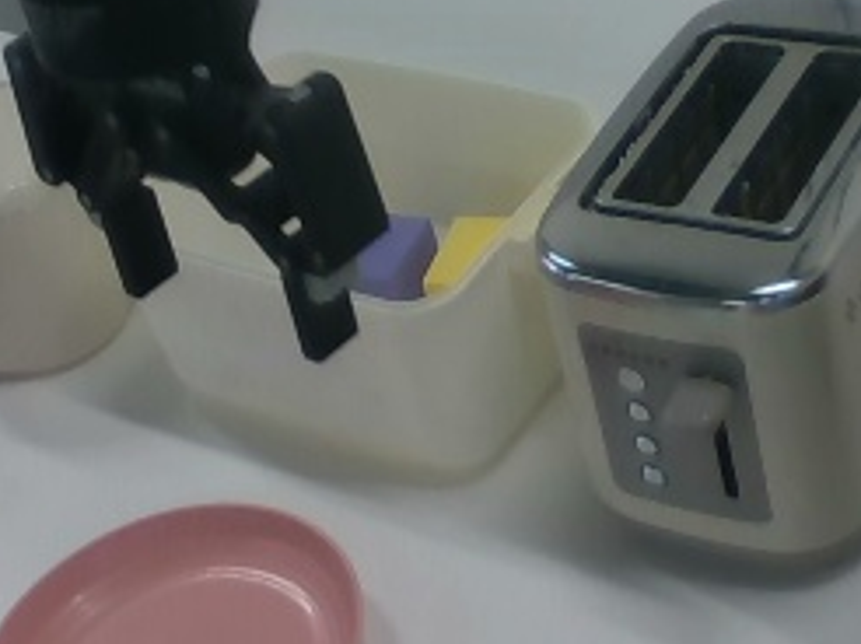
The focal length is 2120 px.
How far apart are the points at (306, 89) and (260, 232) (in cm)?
5.7
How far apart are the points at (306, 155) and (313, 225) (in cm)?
2.4
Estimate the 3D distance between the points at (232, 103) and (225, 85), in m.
0.006
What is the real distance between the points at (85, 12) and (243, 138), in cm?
6.6
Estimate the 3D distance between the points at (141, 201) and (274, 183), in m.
0.089
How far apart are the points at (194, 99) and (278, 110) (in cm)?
3.8
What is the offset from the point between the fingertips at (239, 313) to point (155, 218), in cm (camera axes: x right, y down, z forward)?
-3.2, -3.2, 2.1
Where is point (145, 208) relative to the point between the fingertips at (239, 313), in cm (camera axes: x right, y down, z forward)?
-3.5, -3.6, 1.6
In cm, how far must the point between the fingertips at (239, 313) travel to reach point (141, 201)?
5.5
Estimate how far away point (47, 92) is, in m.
0.732
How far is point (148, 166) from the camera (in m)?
0.714
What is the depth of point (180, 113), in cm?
68.4
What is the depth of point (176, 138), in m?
0.680
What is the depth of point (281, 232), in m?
0.682
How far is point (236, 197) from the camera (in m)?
0.680
